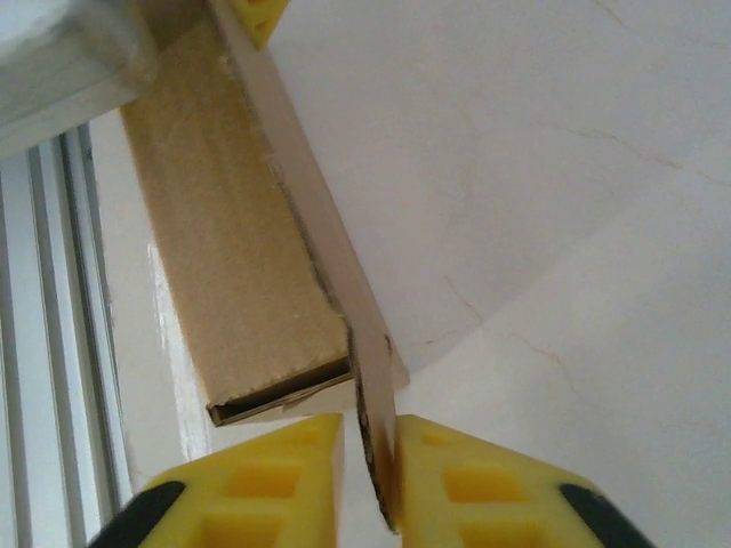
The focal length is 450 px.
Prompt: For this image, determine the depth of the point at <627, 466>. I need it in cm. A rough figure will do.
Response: Roughly 25cm.

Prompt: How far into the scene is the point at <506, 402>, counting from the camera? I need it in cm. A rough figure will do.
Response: About 26cm from the camera.

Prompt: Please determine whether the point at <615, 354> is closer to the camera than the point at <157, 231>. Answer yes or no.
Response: No

